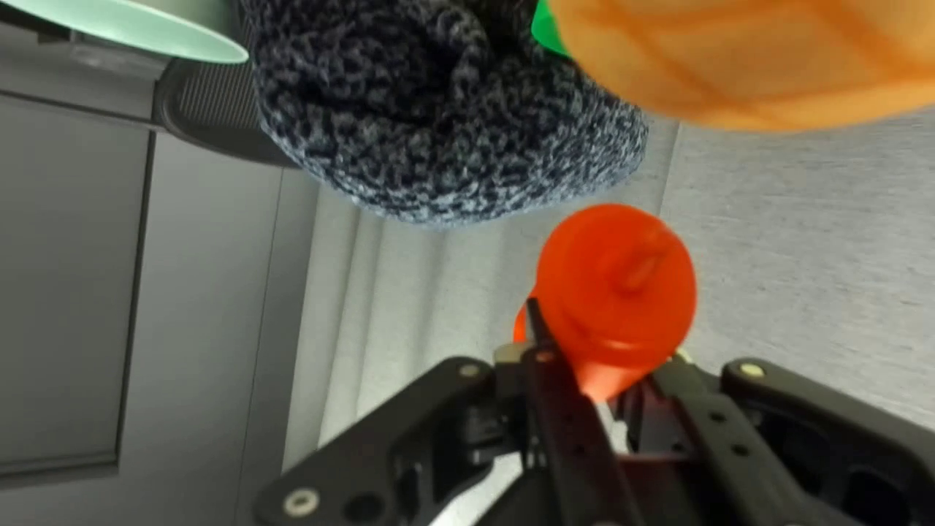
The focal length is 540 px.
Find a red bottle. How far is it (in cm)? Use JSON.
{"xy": [613, 280], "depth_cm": 11.8}
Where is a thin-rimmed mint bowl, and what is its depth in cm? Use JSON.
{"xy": [145, 29], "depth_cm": 44.0}
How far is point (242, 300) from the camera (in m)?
1.96
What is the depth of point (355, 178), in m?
0.32
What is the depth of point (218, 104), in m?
1.13
